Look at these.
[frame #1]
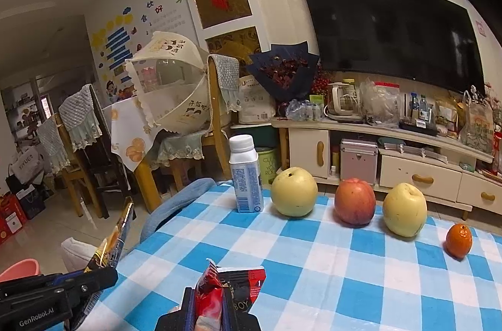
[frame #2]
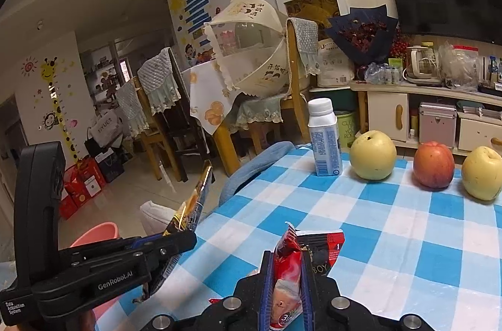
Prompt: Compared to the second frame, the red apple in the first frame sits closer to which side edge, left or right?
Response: left

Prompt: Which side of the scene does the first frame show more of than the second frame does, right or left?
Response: right

